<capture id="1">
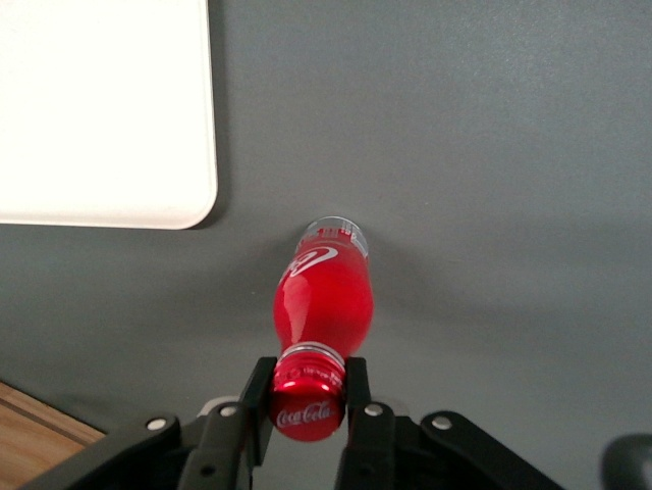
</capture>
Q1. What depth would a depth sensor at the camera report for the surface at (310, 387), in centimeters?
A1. ~12.3 cm

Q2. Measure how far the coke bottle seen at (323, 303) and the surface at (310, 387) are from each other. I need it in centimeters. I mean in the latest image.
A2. ~4.9 cm

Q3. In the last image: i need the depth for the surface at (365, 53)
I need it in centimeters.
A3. ~26.4 cm

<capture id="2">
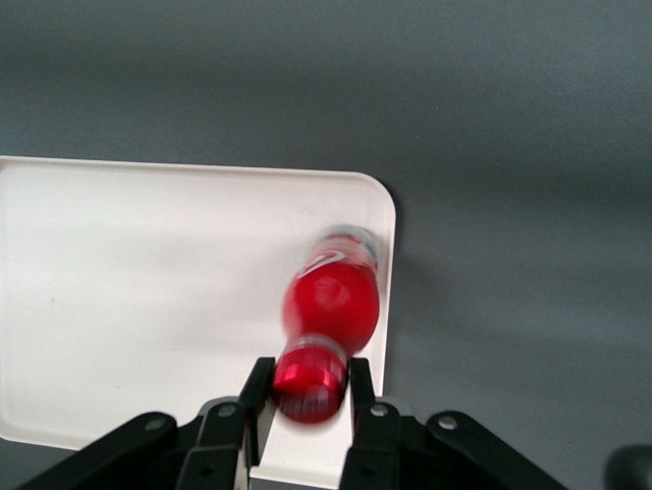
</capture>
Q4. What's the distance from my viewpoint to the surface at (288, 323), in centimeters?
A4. ~17.6 cm

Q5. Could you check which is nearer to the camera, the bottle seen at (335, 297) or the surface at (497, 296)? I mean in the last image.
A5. the bottle seen at (335, 297)

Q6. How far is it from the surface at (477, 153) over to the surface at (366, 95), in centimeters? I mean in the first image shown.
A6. ~8.9 cm

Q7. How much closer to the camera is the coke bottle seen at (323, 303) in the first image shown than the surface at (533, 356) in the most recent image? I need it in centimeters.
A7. 14.3 cm

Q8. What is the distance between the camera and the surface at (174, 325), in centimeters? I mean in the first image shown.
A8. ~32.5 cm

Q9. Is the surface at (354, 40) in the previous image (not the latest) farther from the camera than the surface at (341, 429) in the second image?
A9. no

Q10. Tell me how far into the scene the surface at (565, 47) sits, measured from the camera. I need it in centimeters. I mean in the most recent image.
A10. ~28.5 cm

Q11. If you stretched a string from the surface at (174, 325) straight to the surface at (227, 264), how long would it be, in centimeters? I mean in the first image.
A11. ~7.3 cm

